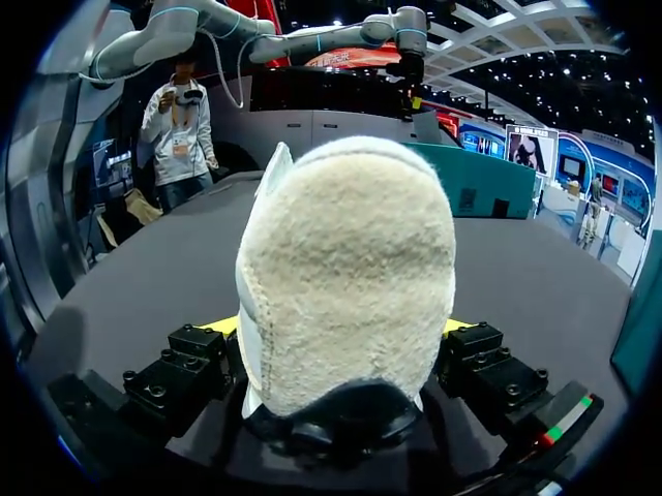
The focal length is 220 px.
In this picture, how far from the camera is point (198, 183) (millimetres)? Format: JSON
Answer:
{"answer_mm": 1126}
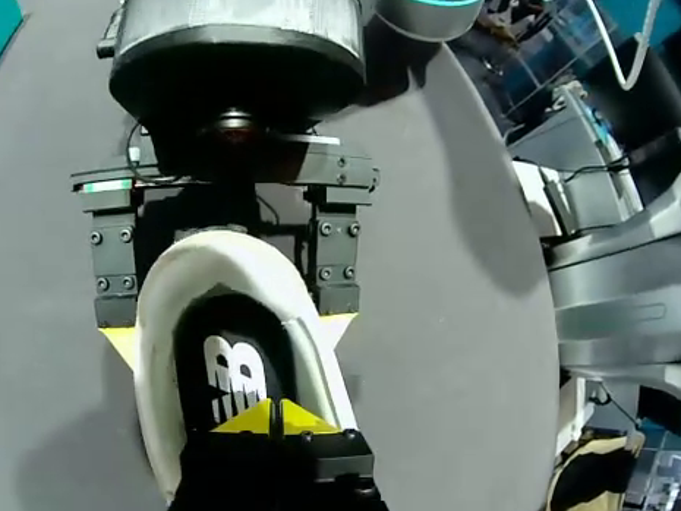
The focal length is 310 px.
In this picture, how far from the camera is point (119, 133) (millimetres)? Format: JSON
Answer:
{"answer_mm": 177}
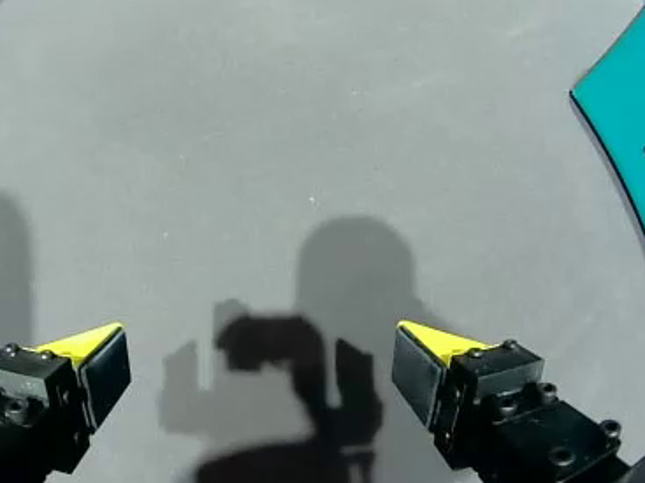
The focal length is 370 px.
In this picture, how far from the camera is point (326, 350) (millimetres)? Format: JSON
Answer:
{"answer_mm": 221}
